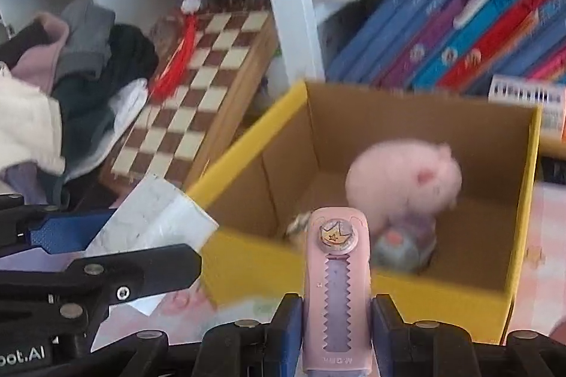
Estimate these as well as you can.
- For the slowest grab of the pink plush pig at (396, 179), should the gripper parked at the left or right edge of the picture be used?
- left
- Hit the pink plush pig at (396, 179) sideways toward the nearest side edge of the frame. Which way is that, right or left?
- right
